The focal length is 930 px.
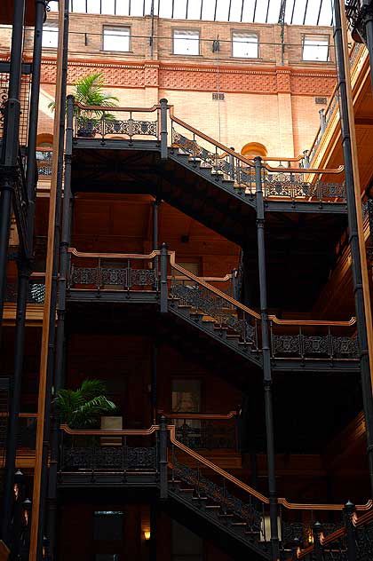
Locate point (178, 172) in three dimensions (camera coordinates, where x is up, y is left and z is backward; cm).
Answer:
(279, 22, -2394)

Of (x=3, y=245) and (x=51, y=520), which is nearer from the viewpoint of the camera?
(x=3, y=245)

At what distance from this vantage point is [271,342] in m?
21.9

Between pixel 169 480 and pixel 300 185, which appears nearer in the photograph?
pixel 169 480

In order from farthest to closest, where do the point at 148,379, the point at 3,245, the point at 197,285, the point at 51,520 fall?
the point at 148,379
the point at 197,285
the point at 51,520
the point at 3,245

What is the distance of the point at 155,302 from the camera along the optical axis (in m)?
22.0

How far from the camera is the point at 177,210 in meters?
27.6

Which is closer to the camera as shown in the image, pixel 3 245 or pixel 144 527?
pixel 3 245

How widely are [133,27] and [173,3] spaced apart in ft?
6.09

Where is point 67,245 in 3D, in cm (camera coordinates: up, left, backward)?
(85, 286, -2233)

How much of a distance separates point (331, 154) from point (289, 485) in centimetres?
919

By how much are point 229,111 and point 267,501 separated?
15503mm

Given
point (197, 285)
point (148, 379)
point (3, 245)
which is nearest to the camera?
point (3, 245)

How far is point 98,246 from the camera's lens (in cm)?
2872

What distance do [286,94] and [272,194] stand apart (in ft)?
30.2

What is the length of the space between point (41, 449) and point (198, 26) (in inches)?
800

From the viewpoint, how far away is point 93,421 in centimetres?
2083

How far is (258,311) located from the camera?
1059 inches

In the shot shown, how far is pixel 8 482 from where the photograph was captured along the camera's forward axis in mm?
12492

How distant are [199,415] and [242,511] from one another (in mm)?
3998

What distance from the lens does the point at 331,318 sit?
87.0 feet

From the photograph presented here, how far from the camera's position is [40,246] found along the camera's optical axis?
86.8ft

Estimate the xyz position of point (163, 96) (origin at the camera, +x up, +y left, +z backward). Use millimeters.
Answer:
(6224, 765, -31266)
